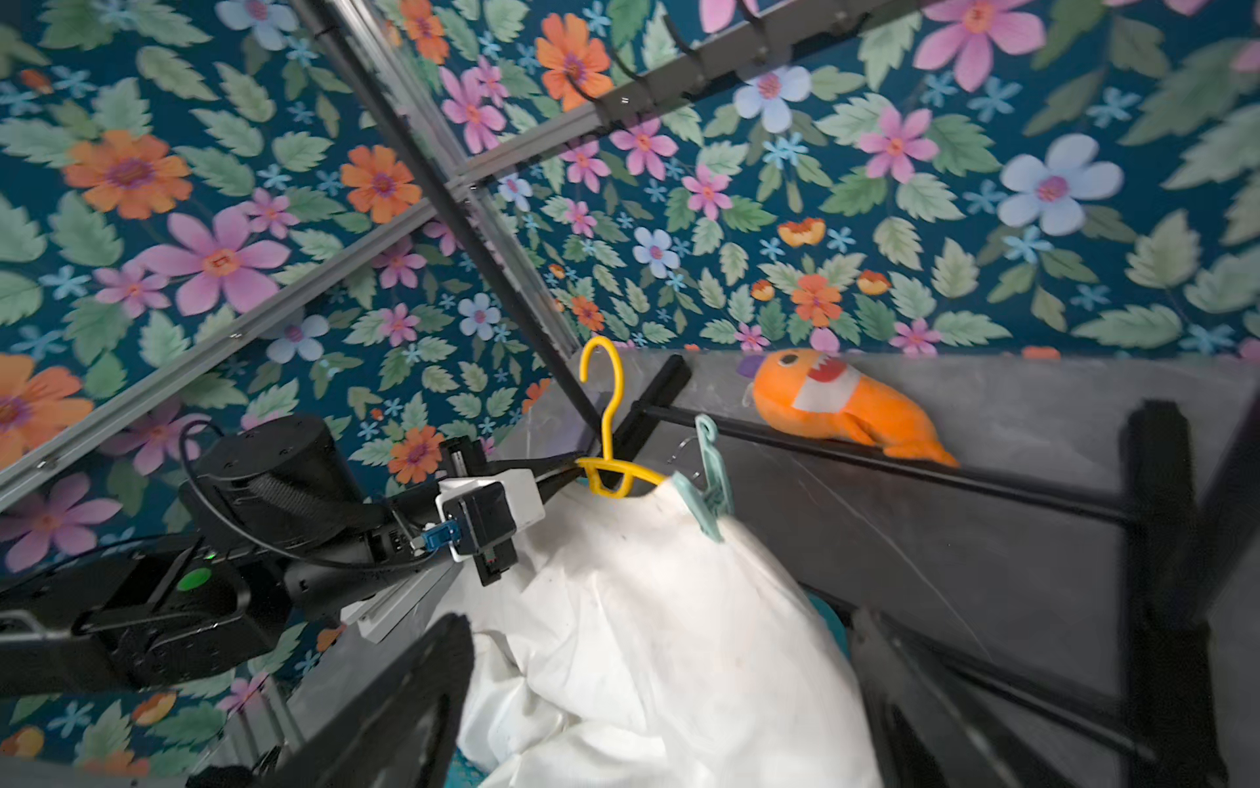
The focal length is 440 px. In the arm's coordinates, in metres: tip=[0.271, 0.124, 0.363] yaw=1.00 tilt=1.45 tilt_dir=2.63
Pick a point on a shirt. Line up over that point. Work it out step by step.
Shirt: at (648, 614)
Going straight down, the gripper lands: below the image
Error right in the image ≈ -0.067 m
Error up in the image ≈ 0.095 m
Image right, in the arm's axes = (cos(yaw), sin(yaw)) = (cos(1.00), sin(1.00)) = (0.540, 0.841)
Image up, in the arm's axes = (-sin(yaw), cos(yaw)) = (-0.841, 0.540)
Move = error right × image right + error up × image up = -0.067 × (0.540, 0.841) + 0.095 × (-0.841, 0.540) = (-0.116, -0.005) m
New position = tip + move = (0.271, 0.124) + (-0.116, -0.005) = (0.155, 0.119) m
Distance to move = √((-0.116)² + (-0.005)²) = 0.116 m
Lined up to begin with (within 0.02 m)? 0.116 ≥ 0.02, so no
